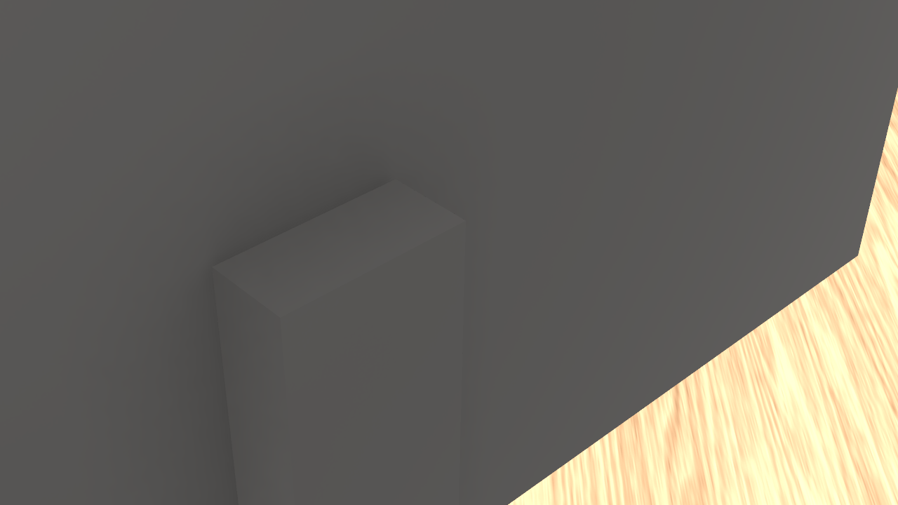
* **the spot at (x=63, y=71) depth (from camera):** 24.7 cm
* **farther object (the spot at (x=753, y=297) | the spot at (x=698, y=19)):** the spot at (x=753, y=297)
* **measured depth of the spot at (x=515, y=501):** 62.0 cm
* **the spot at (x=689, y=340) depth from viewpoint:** 48.4 cm
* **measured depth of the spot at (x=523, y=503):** 62.0 cm
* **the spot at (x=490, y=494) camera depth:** 43.0 cm
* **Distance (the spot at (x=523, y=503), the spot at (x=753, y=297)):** 17.2 cm
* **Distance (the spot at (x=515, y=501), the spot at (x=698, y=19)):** 29.7 cm
